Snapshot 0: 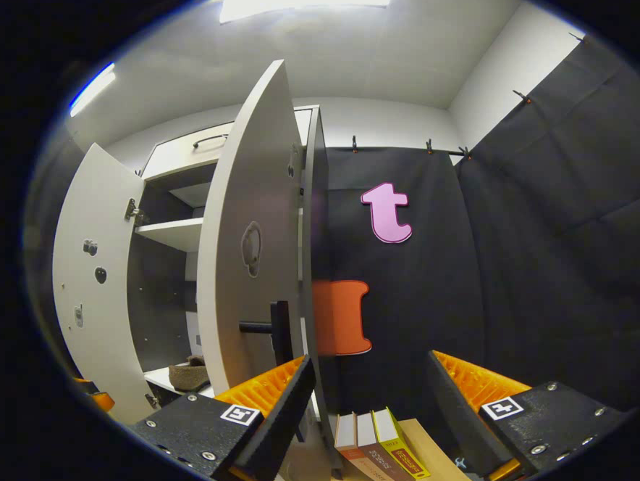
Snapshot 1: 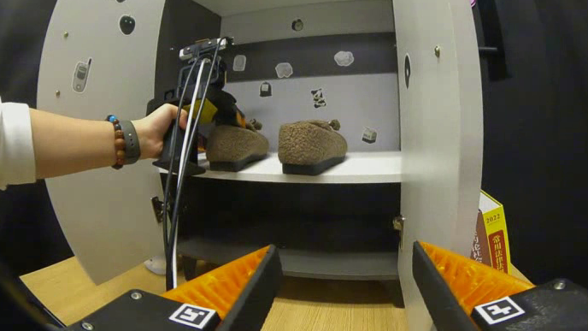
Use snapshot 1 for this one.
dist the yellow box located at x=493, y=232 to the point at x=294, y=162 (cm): 37.3
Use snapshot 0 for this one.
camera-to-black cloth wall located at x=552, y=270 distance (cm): 43.5
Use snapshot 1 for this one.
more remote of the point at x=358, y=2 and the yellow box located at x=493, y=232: point at x=358, y=2
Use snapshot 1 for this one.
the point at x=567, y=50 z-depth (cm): 46.7
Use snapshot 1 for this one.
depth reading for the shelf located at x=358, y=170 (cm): 43.8
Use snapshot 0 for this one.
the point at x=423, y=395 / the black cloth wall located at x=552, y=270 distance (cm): 68.1
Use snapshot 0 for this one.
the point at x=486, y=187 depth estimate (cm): 78.2
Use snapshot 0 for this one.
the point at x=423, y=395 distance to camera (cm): 59.6
